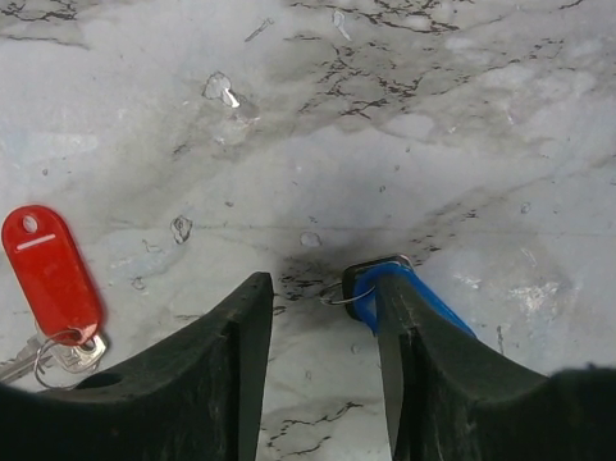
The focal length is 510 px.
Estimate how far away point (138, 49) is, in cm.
14.9
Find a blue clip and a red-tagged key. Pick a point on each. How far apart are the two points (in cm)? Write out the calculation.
Blue clip: pixel (365, 288), depth ≈ 16.0 cm
Red-tagged key: pixel (41, 250), depth ≈ 16.3 cm
Difference across the image ≈ 10.6 cm
Depth difference = 16.3 − 16.0 = 0.3 cm
Total distance = √(difference across the image² + depth difference²) = √(10.6² + 0.3²) = 10.6 cm
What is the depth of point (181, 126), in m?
0.153
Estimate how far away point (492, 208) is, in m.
0.153
